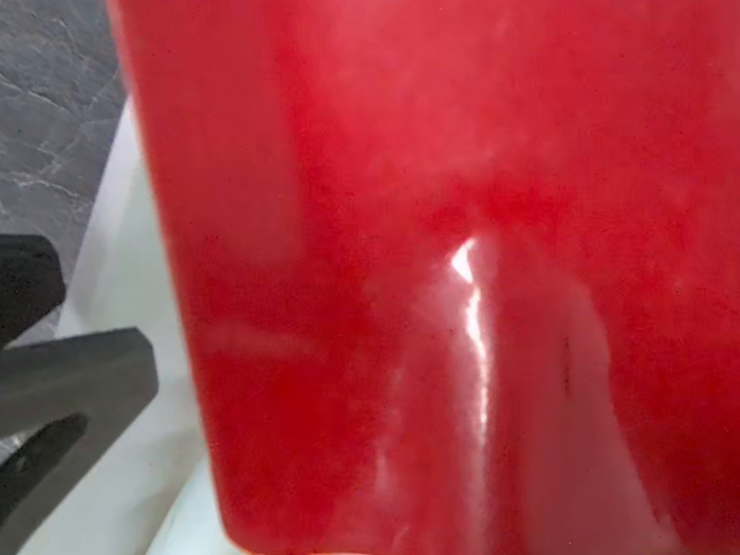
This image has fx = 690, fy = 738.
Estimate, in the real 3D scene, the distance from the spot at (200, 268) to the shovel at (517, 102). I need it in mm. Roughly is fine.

36mm

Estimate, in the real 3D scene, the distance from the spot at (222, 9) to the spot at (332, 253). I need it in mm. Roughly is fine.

23mm

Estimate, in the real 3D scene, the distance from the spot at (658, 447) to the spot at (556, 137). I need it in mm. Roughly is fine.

37mm

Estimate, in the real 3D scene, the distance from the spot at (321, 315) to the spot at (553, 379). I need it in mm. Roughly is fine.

26mm

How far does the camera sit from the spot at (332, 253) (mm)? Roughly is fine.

73mm

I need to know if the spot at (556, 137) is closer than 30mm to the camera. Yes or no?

No

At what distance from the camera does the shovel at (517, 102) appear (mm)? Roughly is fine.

64mm

